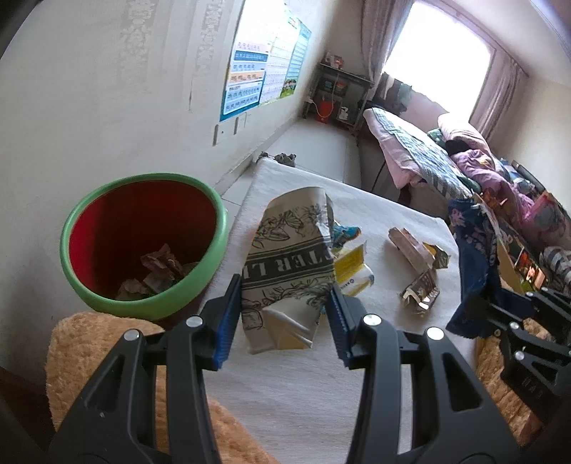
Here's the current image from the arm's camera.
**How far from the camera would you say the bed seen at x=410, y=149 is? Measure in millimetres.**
838 mm

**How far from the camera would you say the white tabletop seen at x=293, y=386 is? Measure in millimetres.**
179 mm

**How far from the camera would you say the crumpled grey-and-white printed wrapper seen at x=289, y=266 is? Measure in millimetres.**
111 mm

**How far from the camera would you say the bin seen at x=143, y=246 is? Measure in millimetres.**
367 mm

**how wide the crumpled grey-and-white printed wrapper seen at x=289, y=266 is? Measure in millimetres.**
50 mm

